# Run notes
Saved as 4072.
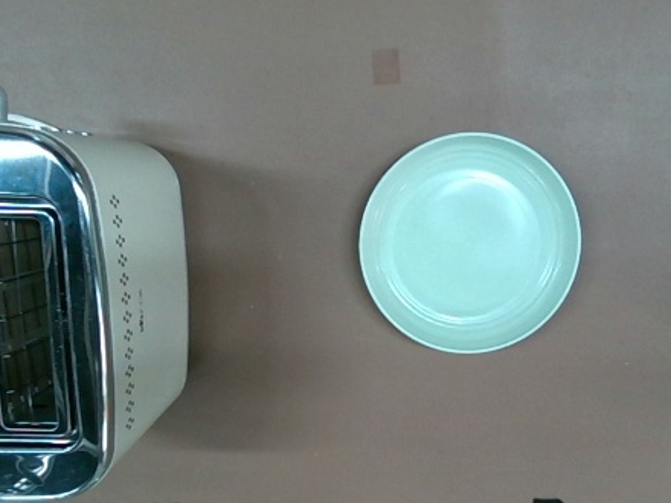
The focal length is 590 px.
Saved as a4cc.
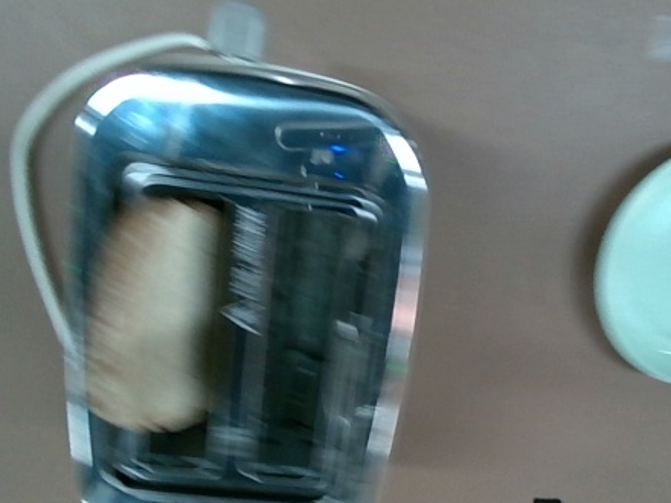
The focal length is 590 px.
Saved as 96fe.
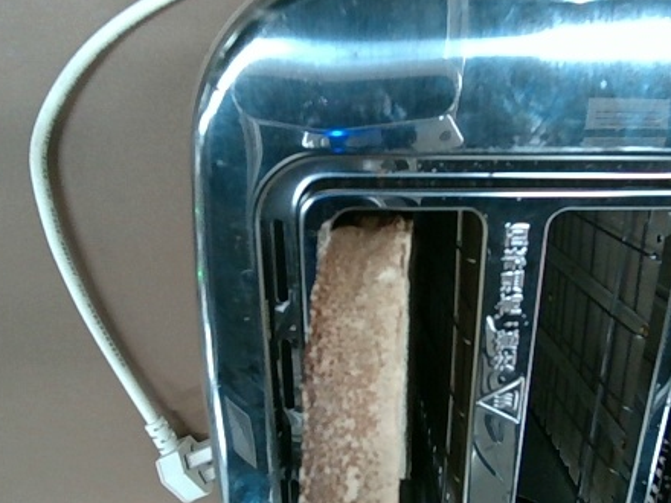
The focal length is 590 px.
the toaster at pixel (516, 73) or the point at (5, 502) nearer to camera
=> The toaster at pixel (516, 73) is closer to the camera.
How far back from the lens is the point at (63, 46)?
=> Approximately 29.5 cm.
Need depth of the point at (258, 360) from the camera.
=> The camera is 14.7 cm from the point at (258, 360).
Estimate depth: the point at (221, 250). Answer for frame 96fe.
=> It's 13.9 cm away.
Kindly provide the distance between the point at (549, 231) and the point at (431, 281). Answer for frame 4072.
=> 11.8 cm or so.
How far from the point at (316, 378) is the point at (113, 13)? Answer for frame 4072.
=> I'd say 37.1 cm.
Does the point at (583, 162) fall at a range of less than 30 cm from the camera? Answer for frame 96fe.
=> yes
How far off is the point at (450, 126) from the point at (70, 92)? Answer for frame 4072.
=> Close to 33.7 cm.
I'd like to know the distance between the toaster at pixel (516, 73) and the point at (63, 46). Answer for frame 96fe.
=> It comes to 24.3 cm.
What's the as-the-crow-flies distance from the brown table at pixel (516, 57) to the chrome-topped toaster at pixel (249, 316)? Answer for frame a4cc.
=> ~27.5 cm
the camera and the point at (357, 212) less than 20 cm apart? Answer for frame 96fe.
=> yes
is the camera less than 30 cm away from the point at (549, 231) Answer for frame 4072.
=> no
